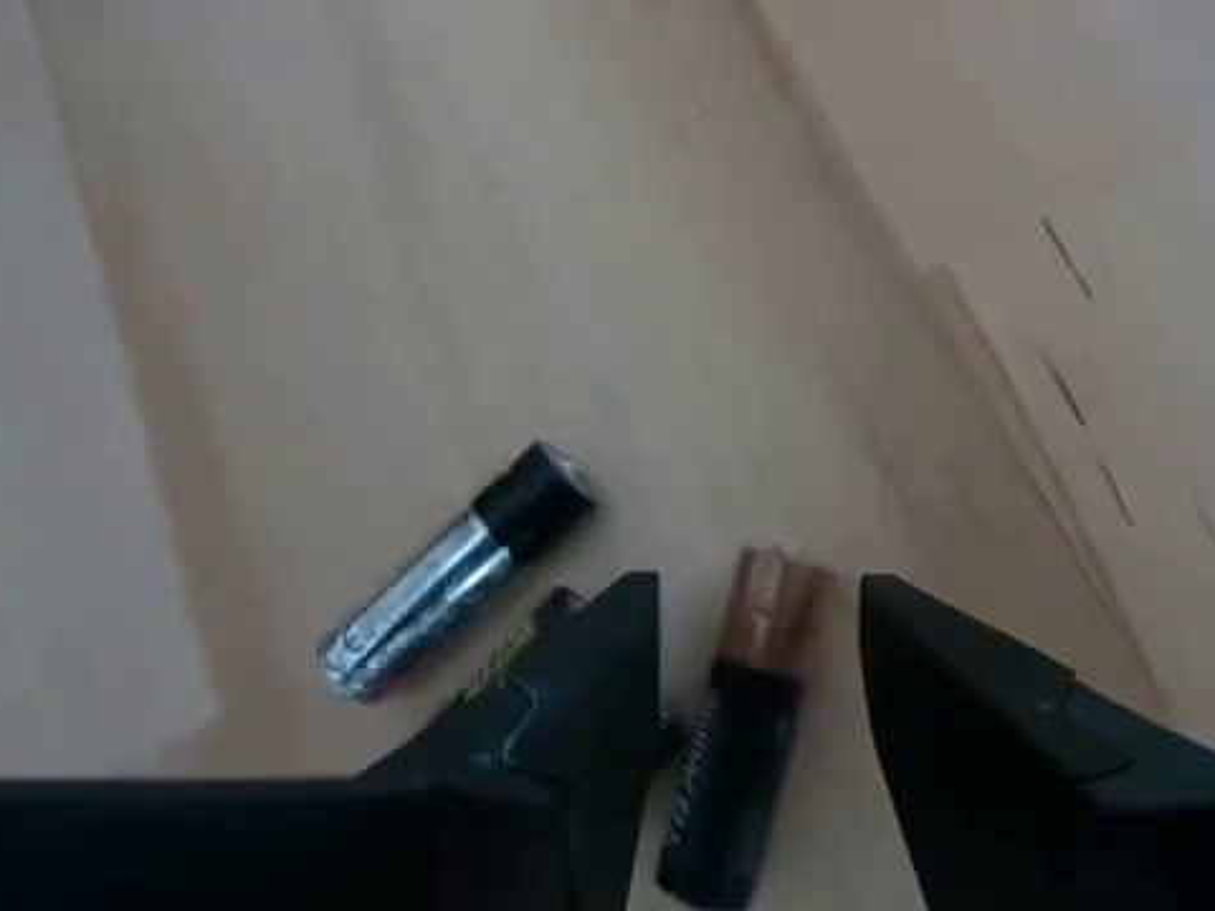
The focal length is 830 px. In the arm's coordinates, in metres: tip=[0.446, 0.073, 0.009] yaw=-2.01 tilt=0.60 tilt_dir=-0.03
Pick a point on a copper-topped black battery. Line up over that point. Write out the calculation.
Copper-topped black battery: pixel (740, 745)
Spot straight below the gripper: (765, 601)
Offset right in the picture ≈ -0.003 m
Offset up in the picture ≈ -0.019 m
Picture right, in the arm's axes = (cos(yaw), sin(yaw)) = (cos(-2.01), sin(-2.01)) = (-0.425, -0.905)
Picture up, in the arm's axes = (-sin(yaw), cos(yaw)) = (0.905, -0.425)
Move = offset right × picture right + offset up × picture up = -0.003 × (-0.425, -0.905) + (-0.019) × (0.905, -0.425) = (-0.016, 0.011) m
New position = tip + move = (0.446, 0.073) + (-0.016, 0.011) = (0.430, 0.084) m
Distance to move = √((-0.016)² + 0.011²) = 0.019 m
Already lined up (within 0.02 m)? 0.019 < 0.02, so yes
